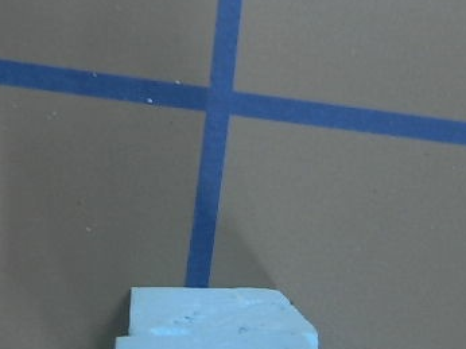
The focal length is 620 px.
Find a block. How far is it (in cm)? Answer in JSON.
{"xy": [162, 310], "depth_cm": 22.7}
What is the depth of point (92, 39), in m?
0.252
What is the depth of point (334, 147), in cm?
26.5
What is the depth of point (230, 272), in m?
0.260
